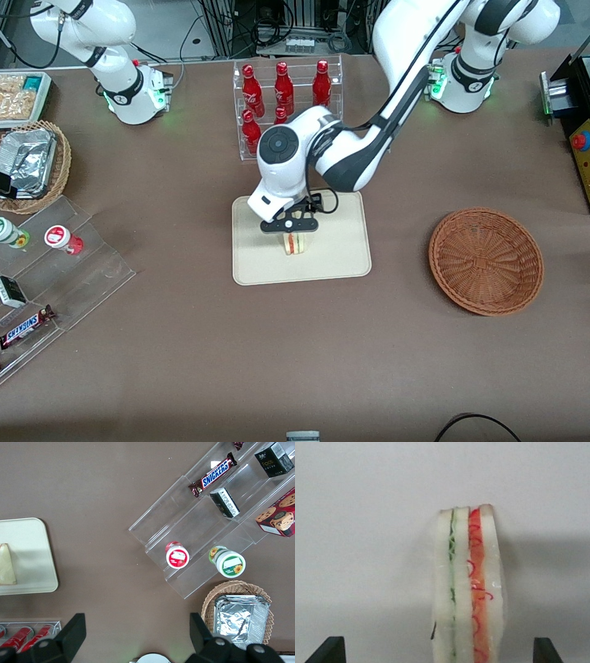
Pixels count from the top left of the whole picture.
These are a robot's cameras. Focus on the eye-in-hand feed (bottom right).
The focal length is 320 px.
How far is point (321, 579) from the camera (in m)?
0.301
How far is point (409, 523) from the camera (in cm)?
28.8
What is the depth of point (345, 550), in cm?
29.5
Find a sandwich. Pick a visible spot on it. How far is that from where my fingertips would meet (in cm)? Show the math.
Where the fingertips would meet: at (442, 641), depth ≈ 16.3 cm
Sandwich: at (468, 609), depth ≈ 22.0 cm
Forward = object depth - fingertip depth = 22.0 - 16.3 = 5.7 cm
Right of the fingertips ≈ 1.4 cm
Down from the fingertips ≈ -0.4 cm
Straight-line distance = √(forward² + right² + down²) = √(5.7² + 1.4² + (-0.4)²) = 5.9 cm
